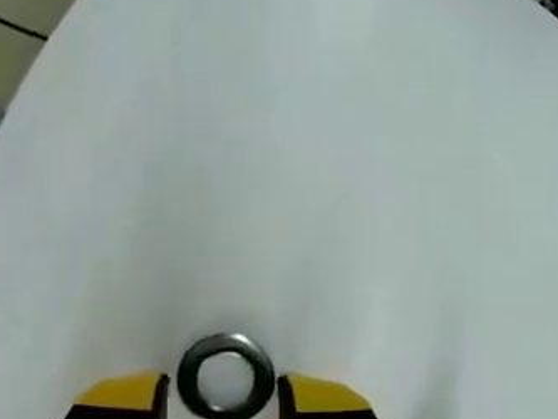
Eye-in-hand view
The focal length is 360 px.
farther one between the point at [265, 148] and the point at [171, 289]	point at [265, 148]
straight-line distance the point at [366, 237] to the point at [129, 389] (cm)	10.3
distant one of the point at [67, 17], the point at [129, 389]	point at [67, 17]
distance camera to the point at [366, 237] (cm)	14.1
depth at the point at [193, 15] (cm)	16.3
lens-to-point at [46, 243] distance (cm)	11.8
